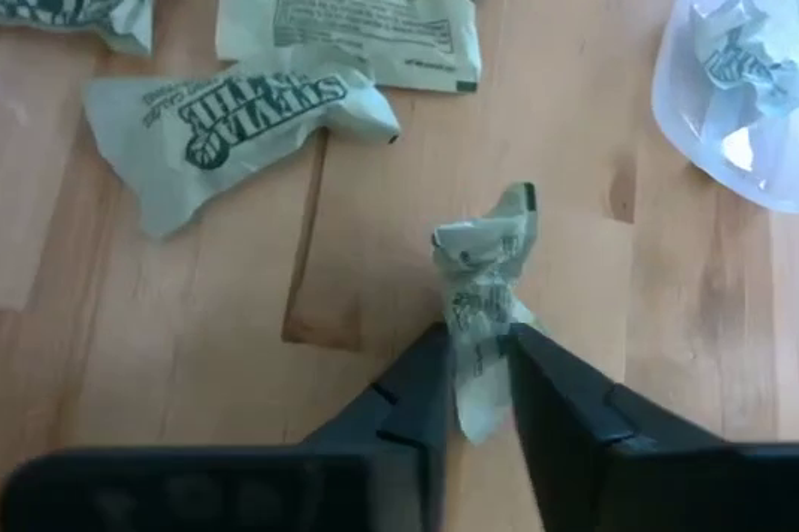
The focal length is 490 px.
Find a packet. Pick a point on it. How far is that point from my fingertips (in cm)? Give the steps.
Where the fingertips would meet: pixel (490, 348), depth ≈ 10.9 cm
Packet: pixel (188, 133), depth ≈ 8.9 cm
Ahead = object depth - fingertip depth = 8.9 - 10.9 = -2.0 cm
Right of the fingertips ≈ -5.7 cm
Down from the fingertips ≈ -4.3 cm
Straight-line distance = √(ahead² + right² + down²) = √((-2.0)² + (-5.7)² + (-4.3)²) = 7.4 cm
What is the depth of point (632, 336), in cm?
12.9
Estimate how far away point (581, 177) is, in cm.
13.0
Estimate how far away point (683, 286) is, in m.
0.137
